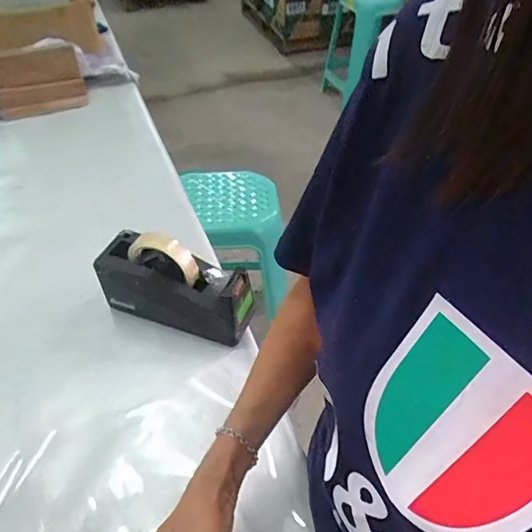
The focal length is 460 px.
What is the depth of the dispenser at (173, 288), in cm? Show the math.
Opposite edges: (95, 258), (253, 311)
Real size ≈ 22.5 cm
Size in pixels = √((253 - 95)² + (311 - 258)²) = 167 px
Depth = focal length · real size / size in pixels = 460 · 22.5 / 167 = 62.0 cm
